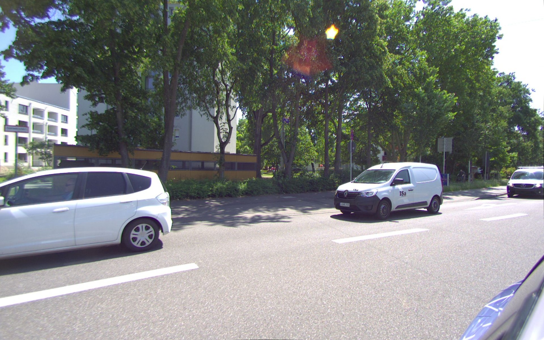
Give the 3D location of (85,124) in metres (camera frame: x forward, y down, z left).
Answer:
(11.76, -1.71, 7.64)

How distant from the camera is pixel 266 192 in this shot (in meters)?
15.0

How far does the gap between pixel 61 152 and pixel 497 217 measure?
17.0 meters

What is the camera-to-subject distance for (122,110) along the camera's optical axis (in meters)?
11.6

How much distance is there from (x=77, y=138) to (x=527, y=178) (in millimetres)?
24077

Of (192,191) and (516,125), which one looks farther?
(516,125)

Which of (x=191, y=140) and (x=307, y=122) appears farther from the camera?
(x=191, y=140)

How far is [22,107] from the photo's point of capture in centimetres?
5210

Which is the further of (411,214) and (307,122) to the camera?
(307,122)

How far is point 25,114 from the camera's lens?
52729mm

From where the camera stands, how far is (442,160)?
96.9 ft

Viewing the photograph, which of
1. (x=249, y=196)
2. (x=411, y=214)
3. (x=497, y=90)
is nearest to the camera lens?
(x=411, y=214)

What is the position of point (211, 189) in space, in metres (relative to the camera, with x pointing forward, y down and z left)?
(12.85, 0.98, 2.59)

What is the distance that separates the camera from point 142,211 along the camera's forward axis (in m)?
5.15

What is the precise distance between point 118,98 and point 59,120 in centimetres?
6330

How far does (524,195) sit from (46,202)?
23.4 meters

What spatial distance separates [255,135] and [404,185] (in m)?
26.0

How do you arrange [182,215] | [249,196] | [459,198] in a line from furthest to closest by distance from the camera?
1. [459,198]
2. [249,196]
3. [182,215]

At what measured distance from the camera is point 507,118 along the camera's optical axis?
36362mm

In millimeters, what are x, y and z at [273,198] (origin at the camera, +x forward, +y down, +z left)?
(13109, 1417, -257)

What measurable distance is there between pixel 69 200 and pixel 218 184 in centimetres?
877

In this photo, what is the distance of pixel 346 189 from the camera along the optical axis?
9.10 m

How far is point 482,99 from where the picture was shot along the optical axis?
31.4 metres
